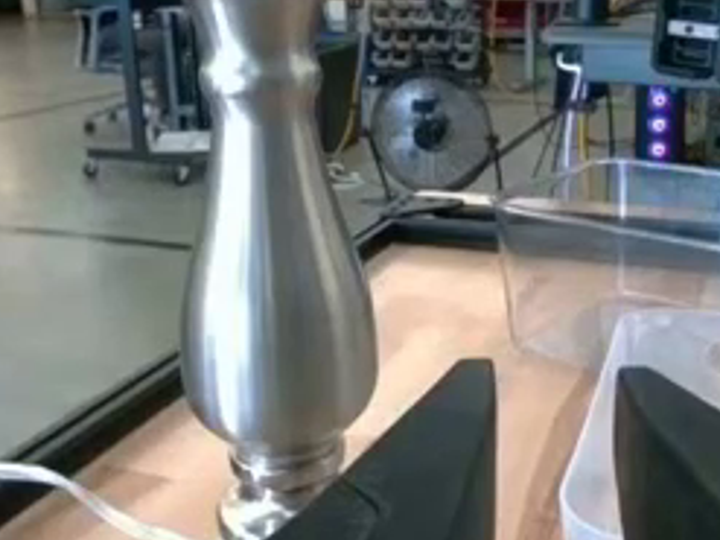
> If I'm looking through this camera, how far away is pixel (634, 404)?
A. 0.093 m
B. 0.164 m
A
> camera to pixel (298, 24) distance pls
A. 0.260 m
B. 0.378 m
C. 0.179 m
A
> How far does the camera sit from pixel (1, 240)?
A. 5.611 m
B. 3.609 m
B
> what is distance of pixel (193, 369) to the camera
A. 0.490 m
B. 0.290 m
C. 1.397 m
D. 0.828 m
B
